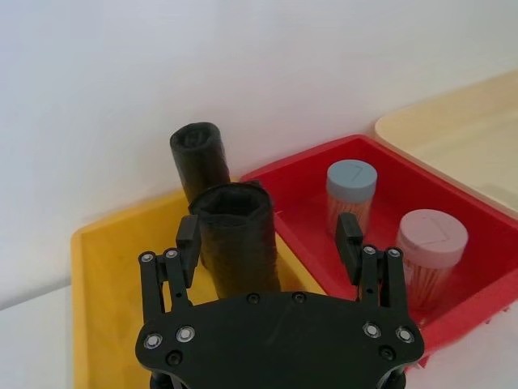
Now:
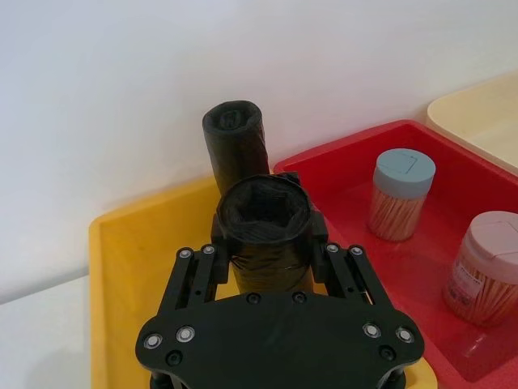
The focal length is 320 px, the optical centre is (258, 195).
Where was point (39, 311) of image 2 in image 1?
[20, 322]
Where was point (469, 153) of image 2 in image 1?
[408, 162]
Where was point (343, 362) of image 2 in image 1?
on the gripper
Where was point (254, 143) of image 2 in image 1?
[215, 158]
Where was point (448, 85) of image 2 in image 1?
[393, 103]
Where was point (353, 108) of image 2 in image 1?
[309, 125]
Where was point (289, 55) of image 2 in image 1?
[247, 81]
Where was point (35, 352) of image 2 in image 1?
[17, 359]
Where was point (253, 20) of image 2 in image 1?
[214, 53]
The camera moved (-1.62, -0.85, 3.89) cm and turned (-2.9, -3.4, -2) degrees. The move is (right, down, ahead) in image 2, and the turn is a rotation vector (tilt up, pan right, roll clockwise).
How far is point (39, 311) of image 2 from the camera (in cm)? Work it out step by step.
Same point in image 1: (20, 322)
Lens distortion: small
Without the rotation = (20, 322) rotated by (2.9, 3.4, 2) degrees = (48, 291)
Disparity in y = 291 − 311 = -20 px
Pixels from centre = 291 − 195 = 96 px
Depth = (focal length × move down − pixels from centre × move ahead) / disparity = (320 × (-0.85) − 96 × 3.89) / (-20) = (-272 − 373.44) / (-20) = -645.44 / (-20) = 32.3 cm
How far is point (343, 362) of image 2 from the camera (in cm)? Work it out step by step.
Same point in image 1: it moves with the camera, so can't triangulate
Estimated depth ≈ 9.5 cm
